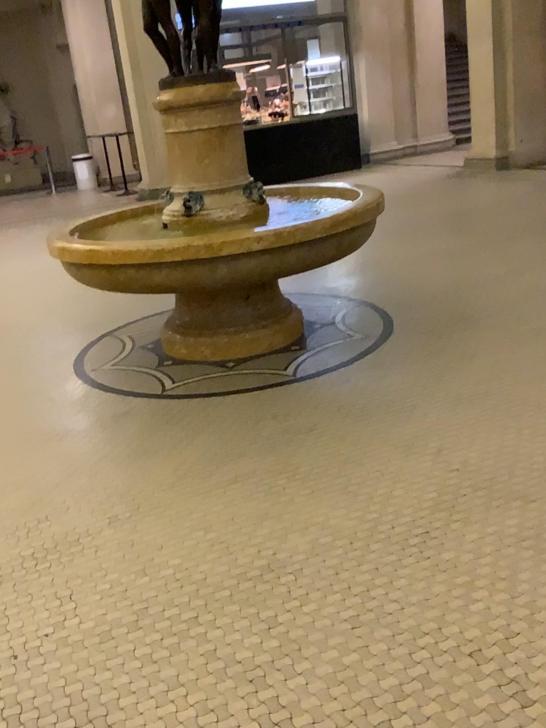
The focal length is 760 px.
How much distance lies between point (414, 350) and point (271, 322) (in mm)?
861

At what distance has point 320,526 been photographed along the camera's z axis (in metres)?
2.59

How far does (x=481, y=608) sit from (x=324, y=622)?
0.43m

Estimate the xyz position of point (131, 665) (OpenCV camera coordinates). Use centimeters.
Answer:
(-38, 80, 204)

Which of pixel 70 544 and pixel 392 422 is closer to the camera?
pixel 70 544

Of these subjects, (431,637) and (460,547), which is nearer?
(431,637)

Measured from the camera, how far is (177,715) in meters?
1.86

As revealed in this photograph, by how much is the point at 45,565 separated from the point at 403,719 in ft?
4.28

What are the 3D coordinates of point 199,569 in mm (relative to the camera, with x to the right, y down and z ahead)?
(-233, 647, 2433)

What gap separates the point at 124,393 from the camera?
13.0 feet

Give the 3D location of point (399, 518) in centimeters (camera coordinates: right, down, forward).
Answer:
(42, 51, 257)

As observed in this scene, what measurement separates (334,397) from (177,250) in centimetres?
104

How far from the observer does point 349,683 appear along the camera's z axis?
74.8 inches

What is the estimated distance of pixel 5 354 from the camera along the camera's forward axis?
485 centimetres

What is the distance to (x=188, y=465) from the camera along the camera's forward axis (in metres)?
3.13

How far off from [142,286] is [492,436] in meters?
1.80

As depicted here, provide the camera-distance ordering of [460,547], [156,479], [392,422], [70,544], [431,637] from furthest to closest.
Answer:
1. [392,422]
2. [156,479]
3. [70,544]
4. [460,547]
5. [431,637]

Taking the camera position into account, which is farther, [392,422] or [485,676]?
[392,422]

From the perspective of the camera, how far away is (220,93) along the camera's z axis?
4132 mm

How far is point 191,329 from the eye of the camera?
14.4ft

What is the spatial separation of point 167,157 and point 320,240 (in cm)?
113

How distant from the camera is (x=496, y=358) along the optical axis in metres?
3.84

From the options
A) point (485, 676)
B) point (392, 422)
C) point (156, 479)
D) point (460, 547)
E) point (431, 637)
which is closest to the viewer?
point (485, 676)
